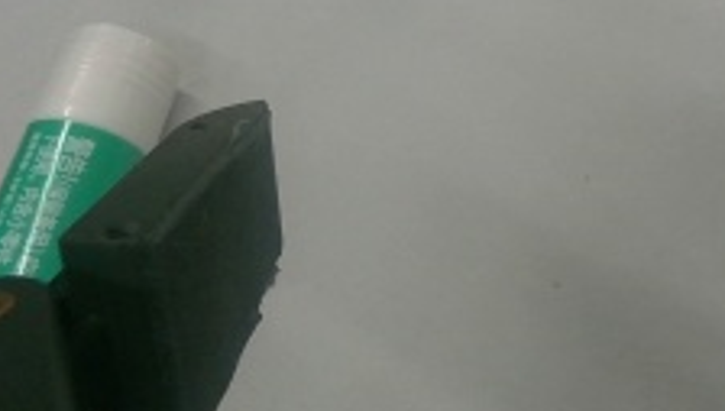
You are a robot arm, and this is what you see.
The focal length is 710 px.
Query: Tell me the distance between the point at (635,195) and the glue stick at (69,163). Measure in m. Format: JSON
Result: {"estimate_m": 0.117}
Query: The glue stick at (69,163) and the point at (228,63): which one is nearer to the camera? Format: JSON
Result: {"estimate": "glue stick at (69,163)"}
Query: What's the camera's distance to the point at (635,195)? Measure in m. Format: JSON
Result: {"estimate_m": 0.144}
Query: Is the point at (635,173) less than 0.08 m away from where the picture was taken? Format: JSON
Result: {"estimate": false}
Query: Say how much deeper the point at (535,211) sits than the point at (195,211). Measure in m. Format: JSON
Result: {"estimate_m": 0.071}
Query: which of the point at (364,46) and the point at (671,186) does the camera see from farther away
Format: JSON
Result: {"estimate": "point at (364,46)"}
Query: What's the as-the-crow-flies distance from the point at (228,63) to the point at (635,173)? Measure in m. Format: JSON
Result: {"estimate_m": 0.106}
